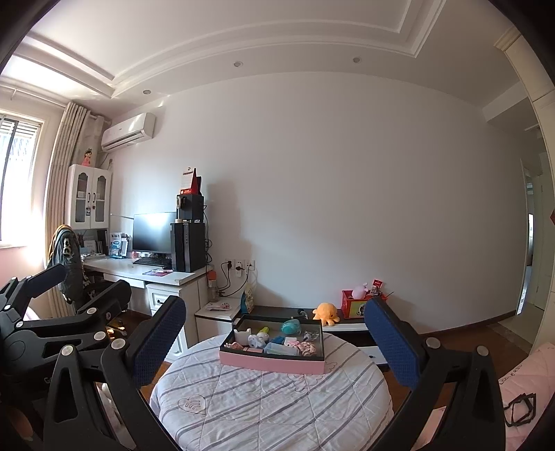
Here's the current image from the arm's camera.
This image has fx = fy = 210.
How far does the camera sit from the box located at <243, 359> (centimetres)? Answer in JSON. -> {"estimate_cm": 50.1}
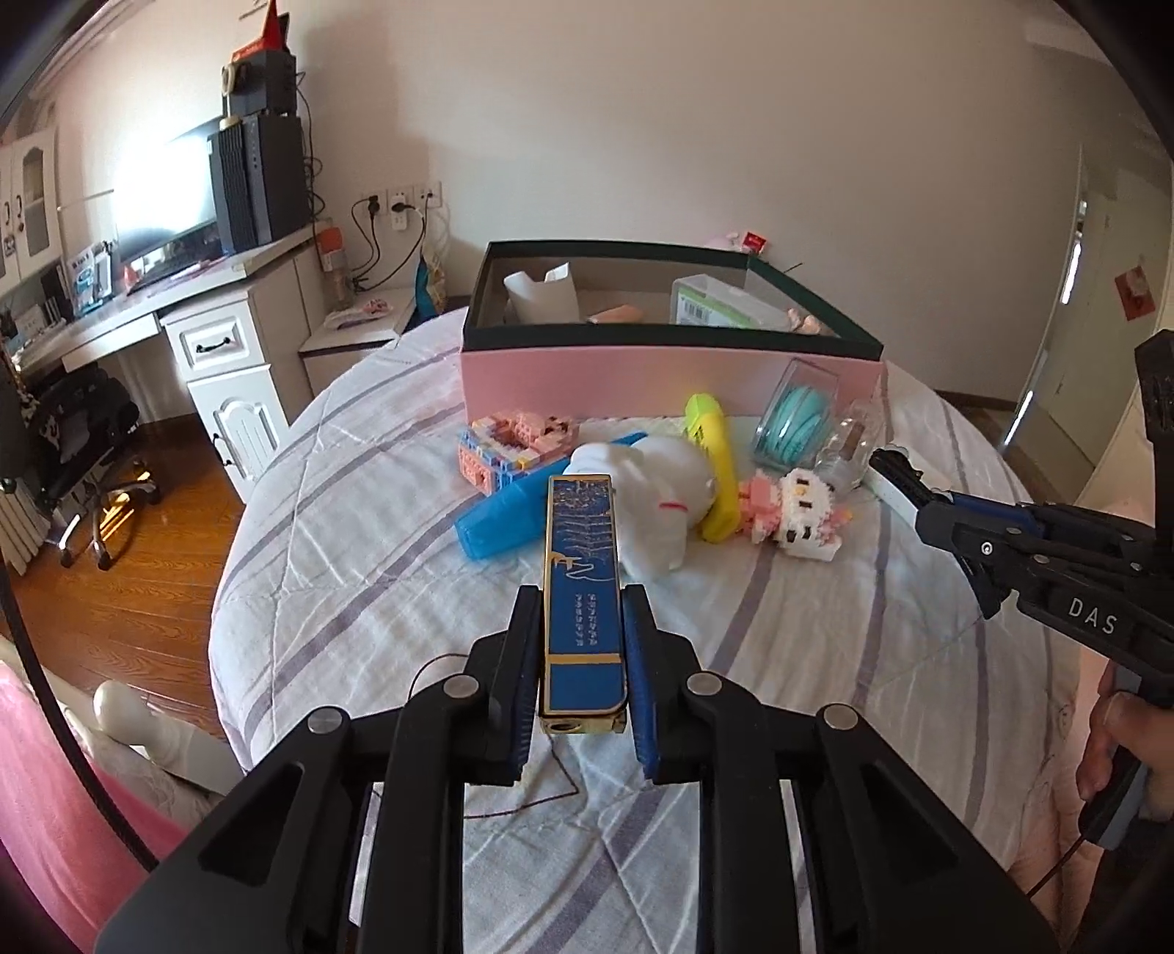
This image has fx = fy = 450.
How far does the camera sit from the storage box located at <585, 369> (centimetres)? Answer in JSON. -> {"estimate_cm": 24.5}
